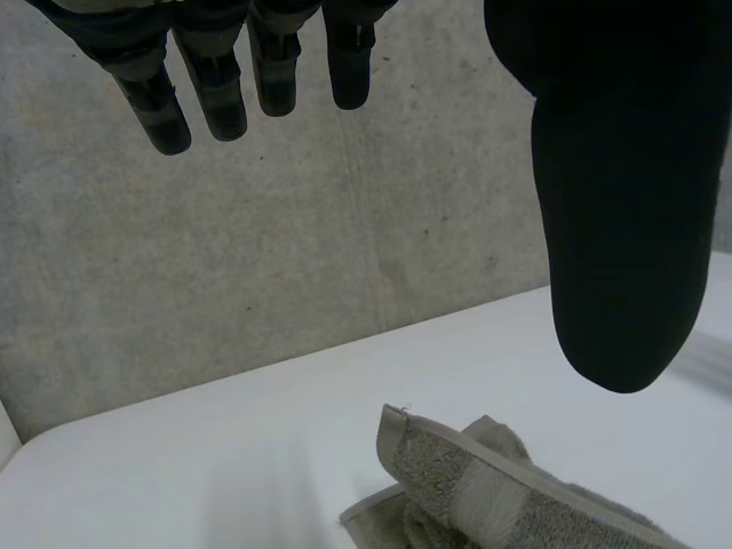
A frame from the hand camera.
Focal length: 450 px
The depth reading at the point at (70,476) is 54.4 cm.
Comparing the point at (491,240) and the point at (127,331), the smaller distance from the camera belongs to the point at (127,331).
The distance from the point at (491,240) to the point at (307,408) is 42.4 cm.
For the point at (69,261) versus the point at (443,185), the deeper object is the point at (443,185).
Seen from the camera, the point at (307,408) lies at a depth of 61.3 cm.
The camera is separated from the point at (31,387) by 64.0 cm.
